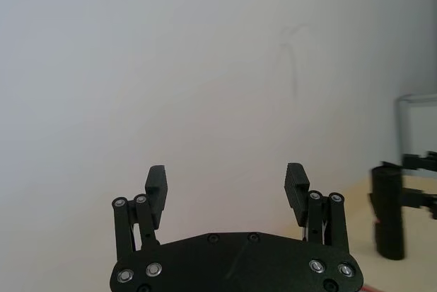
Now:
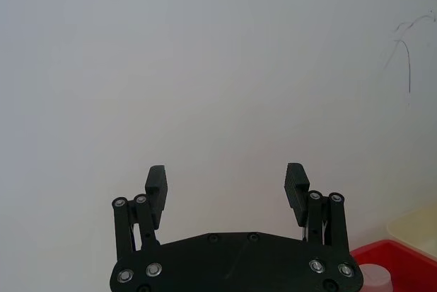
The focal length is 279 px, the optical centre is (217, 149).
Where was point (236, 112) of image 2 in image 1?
[109, 109]
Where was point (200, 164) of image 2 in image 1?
[57, 176]
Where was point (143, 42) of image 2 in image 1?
out of view
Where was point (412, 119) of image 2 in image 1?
[300, 124]
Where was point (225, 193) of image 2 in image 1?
[96, 211]
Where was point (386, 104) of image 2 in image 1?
[278, 108]
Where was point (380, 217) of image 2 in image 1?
[274, 223]
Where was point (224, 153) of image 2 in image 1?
[93, 161]
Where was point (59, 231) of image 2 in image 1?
out of view
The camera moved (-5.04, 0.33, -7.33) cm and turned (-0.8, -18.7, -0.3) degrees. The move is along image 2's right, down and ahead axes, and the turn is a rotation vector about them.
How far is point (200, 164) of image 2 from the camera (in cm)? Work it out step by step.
In image 1: (57, 176)
Lens distortion: small
Corrected for the turn = (57, 176) rotated by (0.8, 18.7, 0.3) degrees = (162, 169)
Disparity in x = 162 - 200 = -38 px
Pixels from centre = 162 - 217 = -55 px
Depth = (focal length * move right - pixels from centre * move ahead) / disparity = (279 * (-5.04) - (-55) * (-7.33)) / (-38) = (-1406.16 - 403.15) / (-38) = -1809.31 / (-38) = 47.6 cm
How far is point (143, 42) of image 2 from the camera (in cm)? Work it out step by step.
In image 1: out of view, so can't triangulate
Depth by eye ~ 39.8 cm
